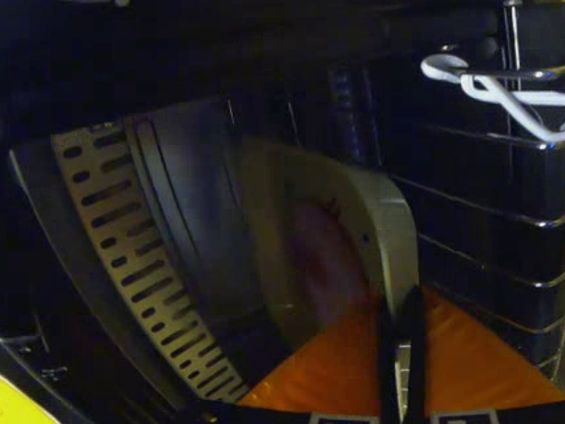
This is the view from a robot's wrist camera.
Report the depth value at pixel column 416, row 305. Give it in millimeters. Approx. 134 mm
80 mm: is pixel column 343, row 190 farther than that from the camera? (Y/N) Y
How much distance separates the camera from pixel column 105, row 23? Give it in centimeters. Approx. 5.9 cm
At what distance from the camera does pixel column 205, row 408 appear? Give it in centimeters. Approx. 8.4 cm
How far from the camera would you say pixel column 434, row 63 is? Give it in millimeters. Approx. 93 mm
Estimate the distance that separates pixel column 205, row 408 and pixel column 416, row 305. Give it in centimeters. Approx. 8.1 cm
